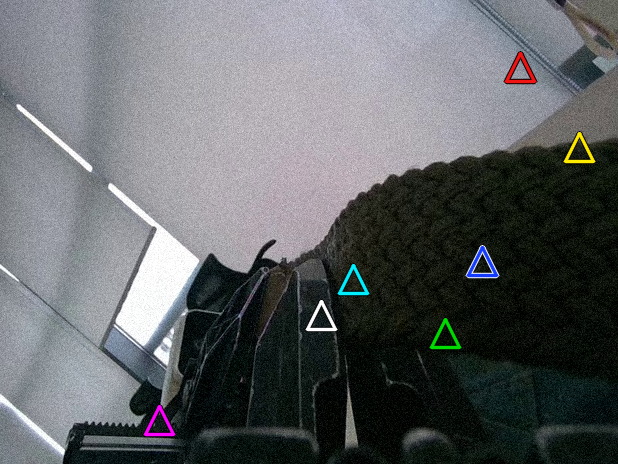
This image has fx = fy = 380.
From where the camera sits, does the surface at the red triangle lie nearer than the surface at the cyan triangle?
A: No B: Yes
A
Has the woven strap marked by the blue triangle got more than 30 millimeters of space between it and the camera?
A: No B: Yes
B
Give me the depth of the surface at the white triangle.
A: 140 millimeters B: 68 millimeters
B
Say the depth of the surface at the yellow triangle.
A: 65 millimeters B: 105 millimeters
A
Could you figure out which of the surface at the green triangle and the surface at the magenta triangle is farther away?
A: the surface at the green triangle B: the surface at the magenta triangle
B
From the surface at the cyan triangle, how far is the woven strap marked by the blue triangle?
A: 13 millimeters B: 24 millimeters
B
